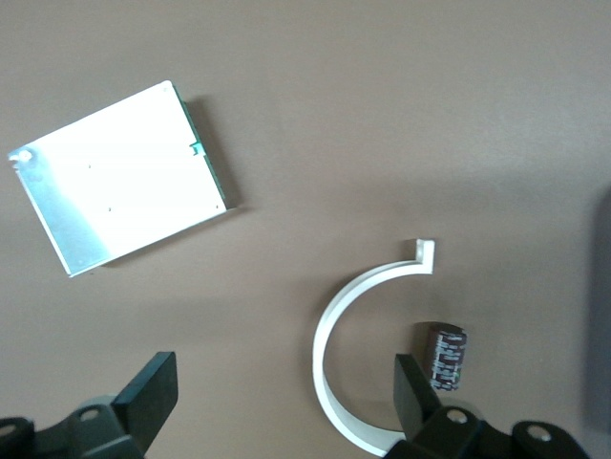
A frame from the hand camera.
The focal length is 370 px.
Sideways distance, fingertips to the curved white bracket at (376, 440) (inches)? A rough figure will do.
Estimate: 3 inches to the right.
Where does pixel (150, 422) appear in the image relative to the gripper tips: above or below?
In the image, pixel (150, 422) is below the gripper tips.
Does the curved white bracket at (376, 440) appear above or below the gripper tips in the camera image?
In the camera image, the curved white bracket at (376, 440) is below the gripper tips.
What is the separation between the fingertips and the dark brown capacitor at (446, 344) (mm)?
169 millimetres.
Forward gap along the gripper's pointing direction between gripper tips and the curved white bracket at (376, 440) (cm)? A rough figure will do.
Looks like 13 centimetres.
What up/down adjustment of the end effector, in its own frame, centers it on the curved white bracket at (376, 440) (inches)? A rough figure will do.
You'd move 5 inches down.
